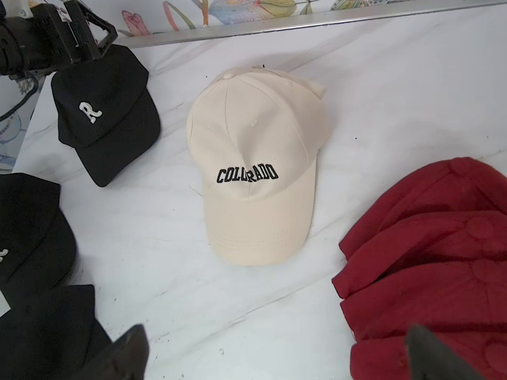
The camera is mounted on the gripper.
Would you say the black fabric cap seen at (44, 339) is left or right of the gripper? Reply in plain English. Confirmed: left.
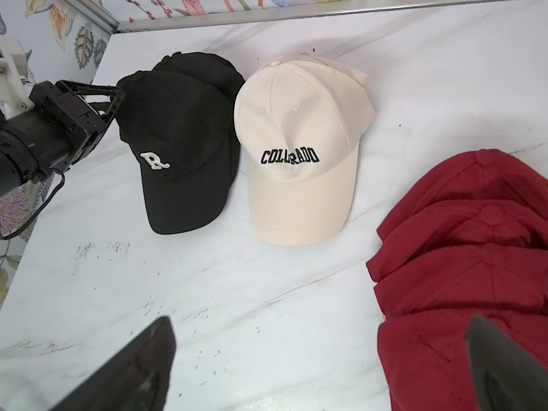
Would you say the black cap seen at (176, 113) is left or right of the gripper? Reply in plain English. Confirmed: left.
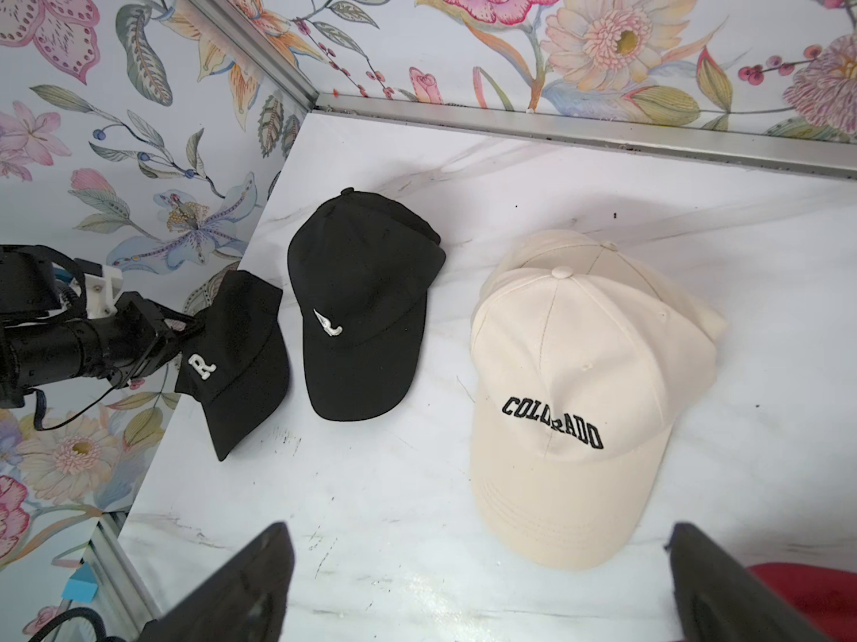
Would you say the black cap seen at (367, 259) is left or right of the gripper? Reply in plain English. Confirmed: left.
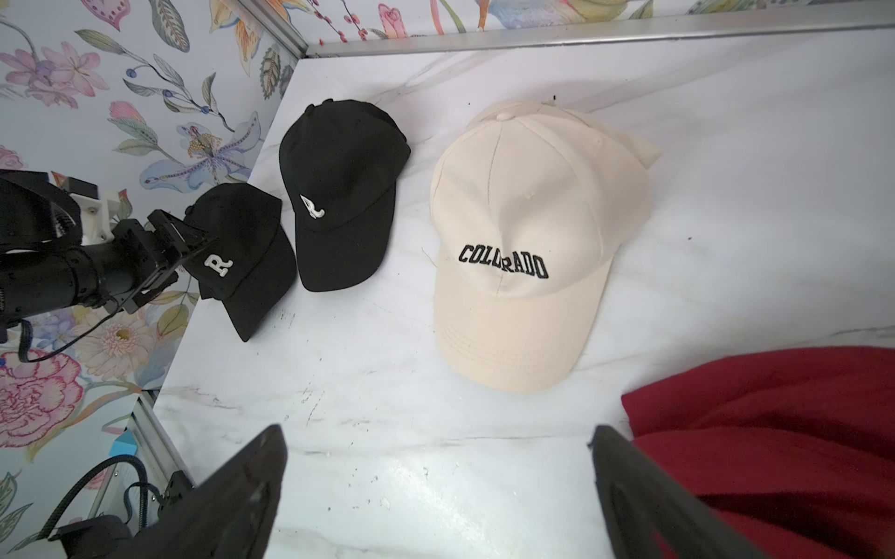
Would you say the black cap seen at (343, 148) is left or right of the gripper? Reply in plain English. Confirmed: left.
